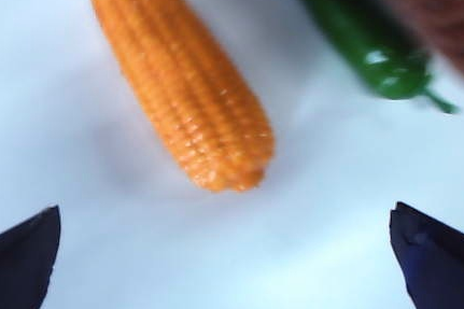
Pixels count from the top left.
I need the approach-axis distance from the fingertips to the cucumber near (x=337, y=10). The cucumber near (x=337, y=10): 12.5 cm.
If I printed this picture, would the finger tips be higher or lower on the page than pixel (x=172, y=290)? The finger tips are higher in the picture.
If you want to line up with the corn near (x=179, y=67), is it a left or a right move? Confirmed: left.
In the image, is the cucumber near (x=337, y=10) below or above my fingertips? The cucumber near (x=337, y=10) appears above the fingertips in the image.
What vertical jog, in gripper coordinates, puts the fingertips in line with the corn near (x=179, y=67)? The up/down offset of the corn near (x=179, y=67) from the tool axis, in the tool frame, is 2.1 cm up.
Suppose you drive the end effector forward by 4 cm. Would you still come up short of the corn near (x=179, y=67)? Yes.
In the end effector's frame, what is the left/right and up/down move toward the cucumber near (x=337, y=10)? Move 5.3 cm to the right and 4.0 cm up.
